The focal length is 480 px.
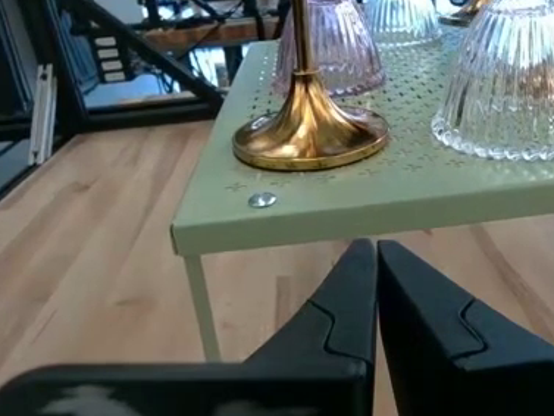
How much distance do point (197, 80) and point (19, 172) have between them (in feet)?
0.863

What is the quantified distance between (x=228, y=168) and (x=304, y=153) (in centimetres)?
3.1

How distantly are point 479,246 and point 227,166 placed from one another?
0.261 meters

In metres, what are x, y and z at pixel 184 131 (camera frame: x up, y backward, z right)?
(0.112, -0.717, -0.132)

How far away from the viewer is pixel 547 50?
152 millimetres

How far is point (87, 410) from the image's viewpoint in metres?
0.036

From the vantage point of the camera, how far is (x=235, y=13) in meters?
1.728

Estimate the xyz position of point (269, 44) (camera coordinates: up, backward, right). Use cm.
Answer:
(14.0, -41.0, -0.6)

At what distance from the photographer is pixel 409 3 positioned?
348 millimetres

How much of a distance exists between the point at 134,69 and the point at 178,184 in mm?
312

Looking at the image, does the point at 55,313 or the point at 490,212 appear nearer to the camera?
the point at 490,212

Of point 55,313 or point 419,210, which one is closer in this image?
point 419,210

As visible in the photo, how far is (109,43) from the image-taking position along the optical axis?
2.517 ft

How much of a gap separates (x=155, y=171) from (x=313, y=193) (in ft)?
1.537

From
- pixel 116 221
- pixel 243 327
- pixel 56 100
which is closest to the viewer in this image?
pixel 243 327

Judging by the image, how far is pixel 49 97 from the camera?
2.305 ft

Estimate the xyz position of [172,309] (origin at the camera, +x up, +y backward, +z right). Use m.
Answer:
(-0.073, -0.364, -0.074)

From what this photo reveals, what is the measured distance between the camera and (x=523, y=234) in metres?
0.373

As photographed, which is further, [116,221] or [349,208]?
[116,221]

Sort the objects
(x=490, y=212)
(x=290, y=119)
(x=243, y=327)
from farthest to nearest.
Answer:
(x=243, y=327), (x=290, y=119), (x=490, y=212)

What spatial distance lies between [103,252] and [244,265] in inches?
5.43

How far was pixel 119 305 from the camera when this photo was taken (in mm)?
380

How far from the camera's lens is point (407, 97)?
9.49 inches
